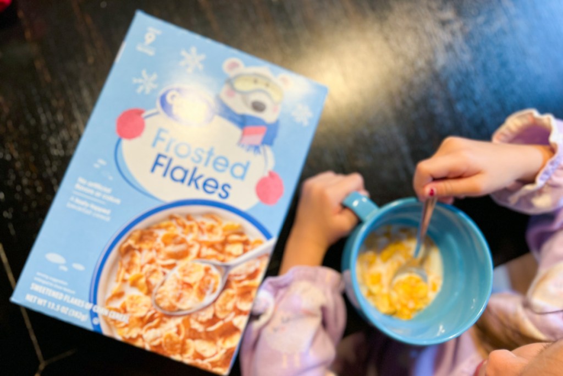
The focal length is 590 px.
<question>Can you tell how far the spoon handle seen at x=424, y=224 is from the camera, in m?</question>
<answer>0.547</answer>
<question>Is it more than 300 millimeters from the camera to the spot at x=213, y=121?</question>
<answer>Yes.</answer>
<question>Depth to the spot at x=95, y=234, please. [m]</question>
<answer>0.560</answer>
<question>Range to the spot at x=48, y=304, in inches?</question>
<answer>21.8</answer>
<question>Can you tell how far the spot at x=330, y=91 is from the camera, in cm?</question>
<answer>62.3</answer>
